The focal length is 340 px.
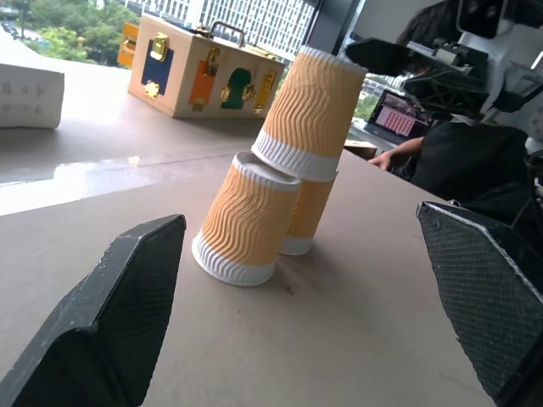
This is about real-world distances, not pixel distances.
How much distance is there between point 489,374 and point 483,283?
19 millimetres

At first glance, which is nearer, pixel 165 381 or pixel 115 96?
pixel 165 381

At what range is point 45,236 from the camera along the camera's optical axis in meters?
0.23

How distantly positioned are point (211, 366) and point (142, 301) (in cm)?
13.6

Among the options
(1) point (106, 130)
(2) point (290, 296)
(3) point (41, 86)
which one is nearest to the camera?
(2) point (290, 296)

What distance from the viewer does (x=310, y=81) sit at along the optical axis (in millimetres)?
232

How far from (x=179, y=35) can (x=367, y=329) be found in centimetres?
48.3

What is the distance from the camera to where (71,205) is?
27.0cm

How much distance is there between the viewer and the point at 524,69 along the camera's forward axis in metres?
0.31

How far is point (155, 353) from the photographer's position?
0.253ft

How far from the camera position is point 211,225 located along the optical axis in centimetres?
25.2

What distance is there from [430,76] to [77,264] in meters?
0.31

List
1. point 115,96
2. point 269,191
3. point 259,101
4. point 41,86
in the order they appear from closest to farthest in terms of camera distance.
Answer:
1. point 269,191
2. point 41,86
3. point 115,96
4. point 259,101

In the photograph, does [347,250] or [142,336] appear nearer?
[142,336]

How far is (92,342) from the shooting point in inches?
2.22

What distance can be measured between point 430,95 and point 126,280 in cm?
29.7

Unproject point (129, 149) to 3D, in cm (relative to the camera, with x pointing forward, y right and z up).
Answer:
(40.0, -17.3, 6.7)

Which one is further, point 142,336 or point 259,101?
point 259,101

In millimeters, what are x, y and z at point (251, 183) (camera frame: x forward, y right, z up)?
(228, -15, 15)

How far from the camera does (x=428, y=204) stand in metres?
0.10

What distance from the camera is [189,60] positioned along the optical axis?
0.52 m

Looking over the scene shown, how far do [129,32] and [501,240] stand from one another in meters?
0.68

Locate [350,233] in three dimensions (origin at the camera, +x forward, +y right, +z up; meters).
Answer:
(0.405, 0.094, -0.034)
